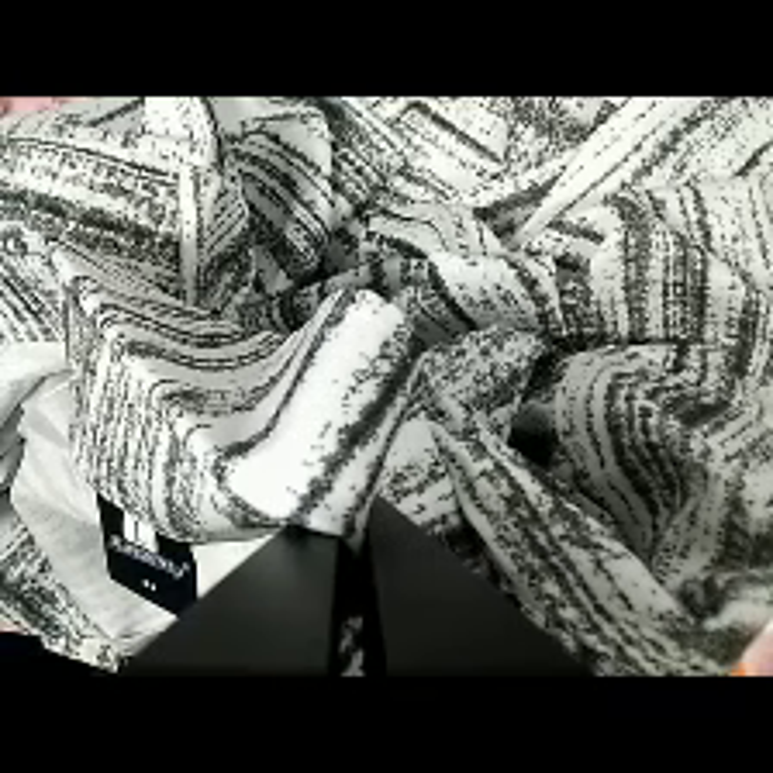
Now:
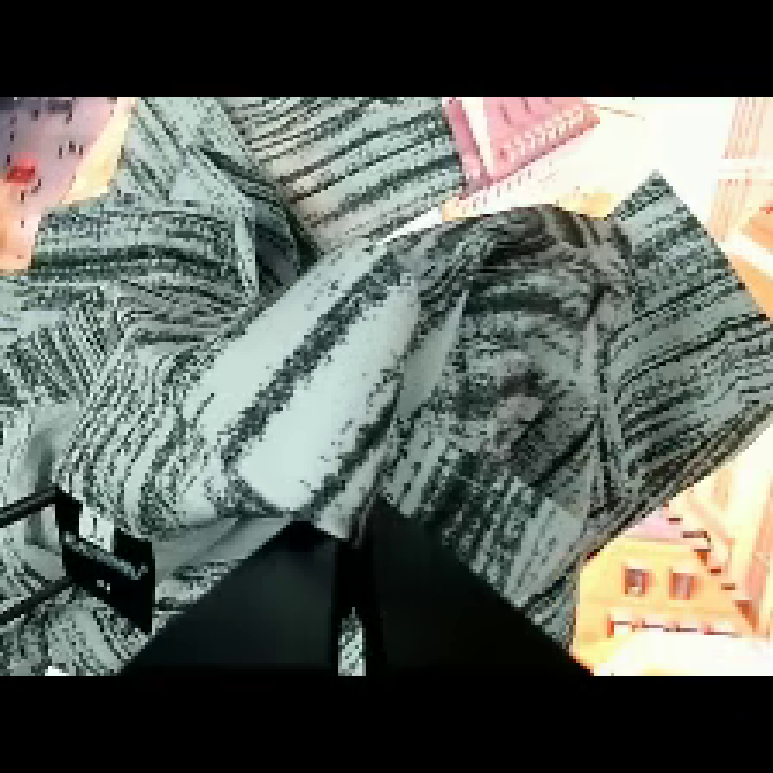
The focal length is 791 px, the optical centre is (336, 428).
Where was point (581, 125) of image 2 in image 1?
out of view
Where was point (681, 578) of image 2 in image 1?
out of view
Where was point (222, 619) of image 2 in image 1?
on the gripper
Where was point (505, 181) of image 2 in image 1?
out of view
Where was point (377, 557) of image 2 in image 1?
on the gripper
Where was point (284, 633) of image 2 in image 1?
on the gripper
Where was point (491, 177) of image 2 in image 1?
out of view
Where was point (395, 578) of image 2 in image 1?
on the gripper
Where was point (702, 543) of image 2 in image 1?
out of view
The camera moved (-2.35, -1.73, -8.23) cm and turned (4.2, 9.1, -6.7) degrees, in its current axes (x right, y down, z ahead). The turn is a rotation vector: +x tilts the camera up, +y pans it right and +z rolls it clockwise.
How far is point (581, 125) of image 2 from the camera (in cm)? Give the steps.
In image 1: out of view, so can't triangulate
Depth ~ 42.4 cm
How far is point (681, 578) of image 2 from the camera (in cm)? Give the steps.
In image 1: out of view, so can't triangulate
Depth ~ 41.4 cm
